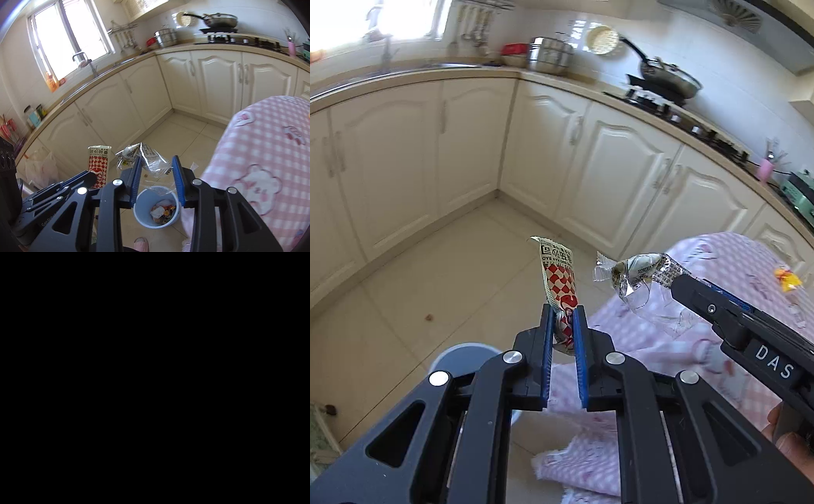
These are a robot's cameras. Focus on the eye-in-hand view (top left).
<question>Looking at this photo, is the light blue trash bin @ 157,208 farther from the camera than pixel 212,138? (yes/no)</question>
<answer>no</answer>
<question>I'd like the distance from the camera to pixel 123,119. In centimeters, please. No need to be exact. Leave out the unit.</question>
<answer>107</answer>
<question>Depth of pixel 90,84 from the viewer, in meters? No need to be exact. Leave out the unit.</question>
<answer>0.76</answer>
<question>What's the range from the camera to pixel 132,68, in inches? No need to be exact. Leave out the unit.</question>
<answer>37</answer>
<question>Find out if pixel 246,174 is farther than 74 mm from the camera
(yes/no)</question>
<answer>yes</answer>
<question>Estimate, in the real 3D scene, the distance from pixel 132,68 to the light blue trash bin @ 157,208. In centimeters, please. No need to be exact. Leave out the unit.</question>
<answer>112</answer>
